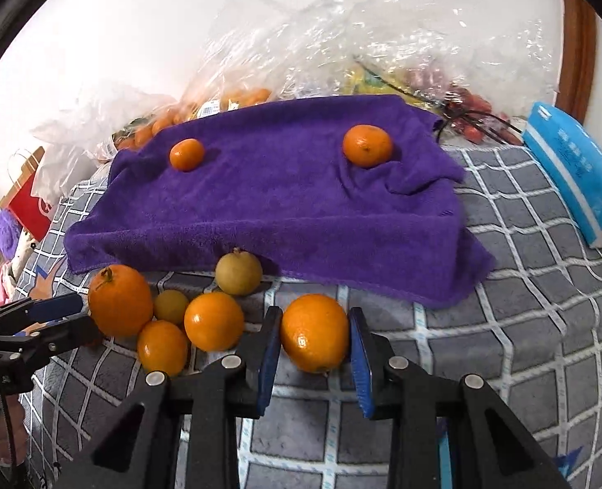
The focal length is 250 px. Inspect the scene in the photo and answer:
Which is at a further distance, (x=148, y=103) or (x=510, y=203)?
(x=148, y=103)

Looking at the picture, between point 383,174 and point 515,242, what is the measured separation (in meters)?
0.118

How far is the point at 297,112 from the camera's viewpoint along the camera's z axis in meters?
0.270

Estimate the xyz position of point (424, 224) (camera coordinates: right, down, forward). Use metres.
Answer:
(0.064, -0.011, 0.121)

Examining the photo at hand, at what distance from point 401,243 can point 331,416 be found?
0.093 meters

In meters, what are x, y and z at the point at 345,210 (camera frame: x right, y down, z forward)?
(0.031, -0.024, 0.175)

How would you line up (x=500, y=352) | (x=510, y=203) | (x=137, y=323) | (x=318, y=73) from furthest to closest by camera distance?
(x=318, y=73)
(x=510, y=203)
(x=137, y=323)
(x=500, y=352)

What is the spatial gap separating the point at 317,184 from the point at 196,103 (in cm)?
30.3

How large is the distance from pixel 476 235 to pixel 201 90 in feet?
1.377

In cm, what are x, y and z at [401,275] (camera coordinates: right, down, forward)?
(5.3, 1.6, 12.7)

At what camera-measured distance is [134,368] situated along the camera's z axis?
0.128m

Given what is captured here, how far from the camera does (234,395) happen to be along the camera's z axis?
0.210 feet

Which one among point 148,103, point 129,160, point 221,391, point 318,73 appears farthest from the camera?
point 148,103

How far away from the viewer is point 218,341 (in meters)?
0.119

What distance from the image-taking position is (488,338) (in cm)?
9.3

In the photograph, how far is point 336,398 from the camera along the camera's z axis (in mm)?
104

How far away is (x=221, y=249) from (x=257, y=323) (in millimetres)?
50

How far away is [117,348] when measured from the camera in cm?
14.0

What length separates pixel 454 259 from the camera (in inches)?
4.56

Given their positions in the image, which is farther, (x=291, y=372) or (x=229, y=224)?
(x=229, y=224)

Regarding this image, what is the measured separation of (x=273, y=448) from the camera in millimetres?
93

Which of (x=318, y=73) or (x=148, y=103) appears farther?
(x=148, y=103)

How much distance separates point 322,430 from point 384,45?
14.49 inches
